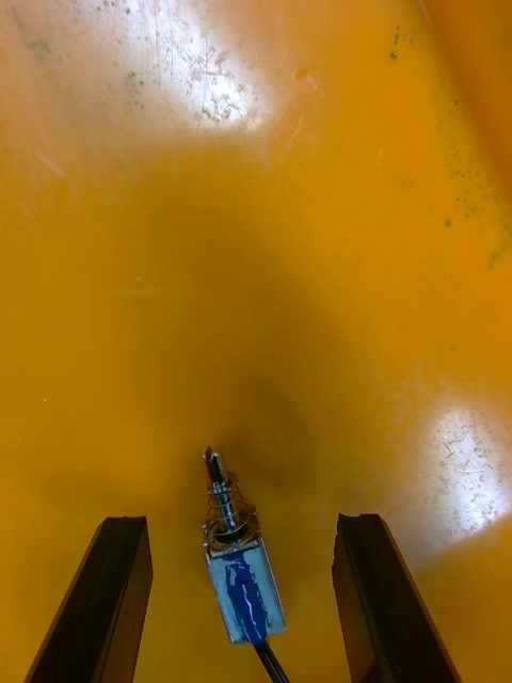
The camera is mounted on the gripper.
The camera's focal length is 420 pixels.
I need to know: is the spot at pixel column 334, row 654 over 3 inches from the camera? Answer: Yep.
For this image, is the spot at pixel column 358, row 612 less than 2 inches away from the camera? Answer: Nope.
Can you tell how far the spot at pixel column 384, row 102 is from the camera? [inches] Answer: About 3.6 inches.
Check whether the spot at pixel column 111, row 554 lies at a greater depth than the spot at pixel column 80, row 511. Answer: Nope.
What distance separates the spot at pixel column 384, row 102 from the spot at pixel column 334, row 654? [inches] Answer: About 6.3 inches.
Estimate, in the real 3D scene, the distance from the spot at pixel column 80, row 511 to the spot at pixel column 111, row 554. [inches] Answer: About 1.1 inches.
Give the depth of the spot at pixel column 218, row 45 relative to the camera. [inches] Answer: About 3.4 inches.
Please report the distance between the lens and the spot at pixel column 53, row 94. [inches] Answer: About 3.4 inches.
